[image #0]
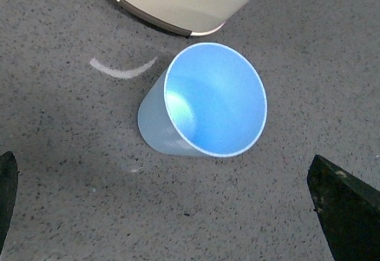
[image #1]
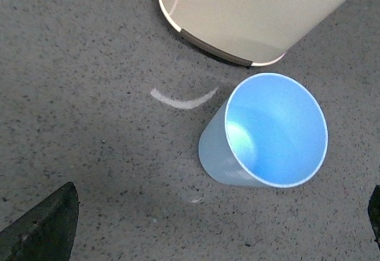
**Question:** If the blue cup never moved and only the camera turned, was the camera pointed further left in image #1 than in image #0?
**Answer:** Yes

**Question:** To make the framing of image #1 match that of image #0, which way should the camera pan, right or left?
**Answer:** Right

